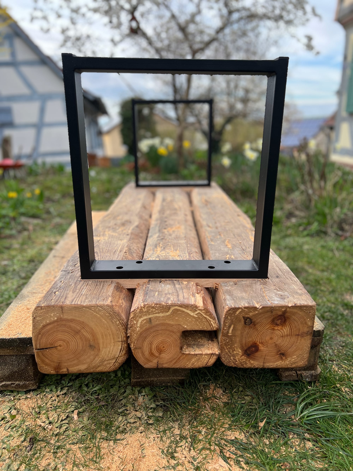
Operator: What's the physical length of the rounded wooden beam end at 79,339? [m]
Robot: Approx. 0.170 m.
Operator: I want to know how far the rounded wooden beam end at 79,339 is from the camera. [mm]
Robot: Approx. 835 mm.
